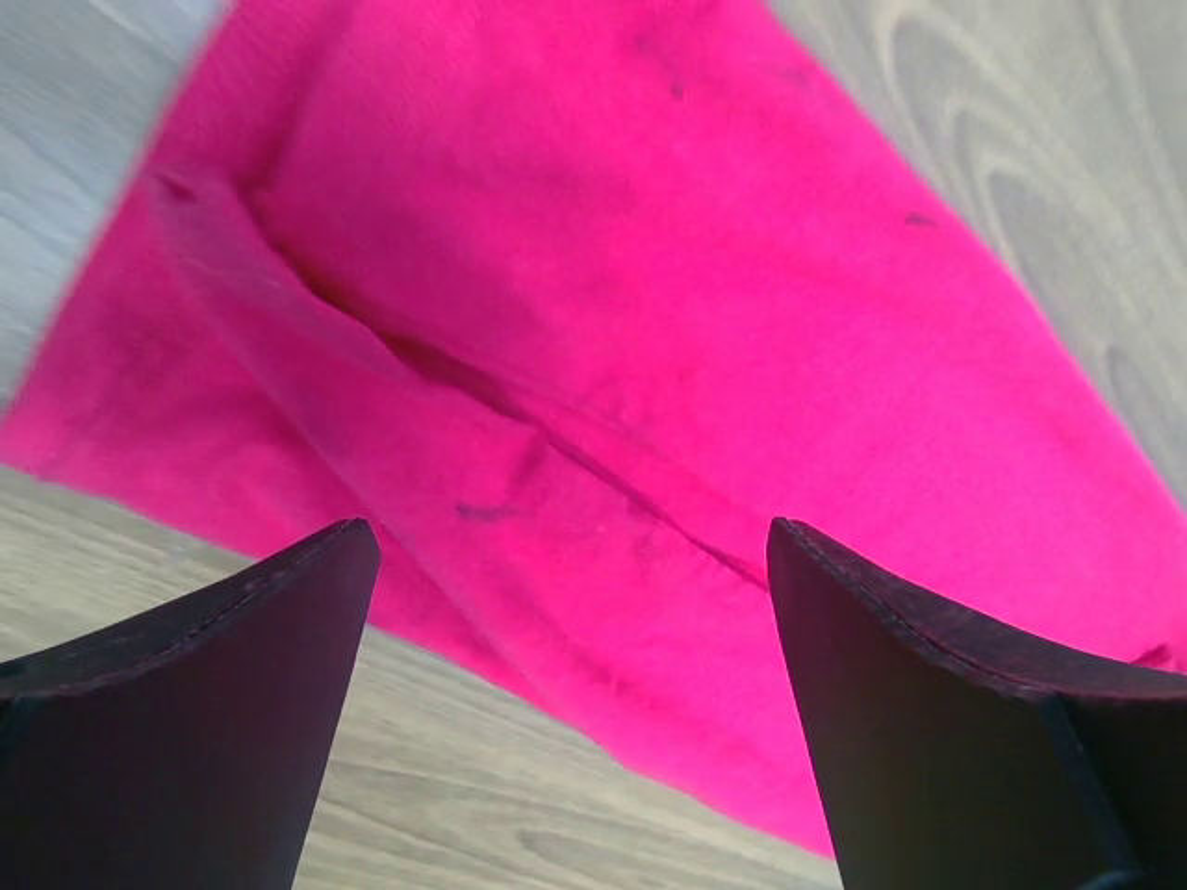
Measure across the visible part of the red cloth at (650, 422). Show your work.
Physical size ≈ 20.8 cm
Edges: (517, 694), (822, 73)
Size in the image = √((822 - 517)² + (694 - 73)²) = 692 px
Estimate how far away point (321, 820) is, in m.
0.247
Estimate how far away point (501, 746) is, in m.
0.257
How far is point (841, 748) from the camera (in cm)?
10.7
